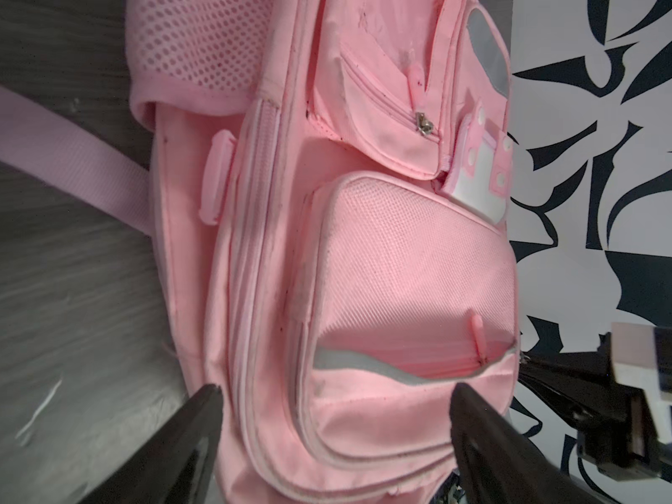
| larger camera distance the point at (21, 145) or the point at (440, 416) | point at (440, 416) |
| larger camera distance the point at (471, 89) or the point at (282, 385) | point at (471, 89) |
| larger camera distance the point at (345, 26) or the point at (542, 364) | point at (542, 364) |
| the point at (471, 89) / the point at (440, 416) distance (centimetres) | 24 |
| the point at (352, 439) depth estimate (centimetres) | 15 |
| d(the point at (21, 145), the point at (352, 439)) (centimetres) | 19 |
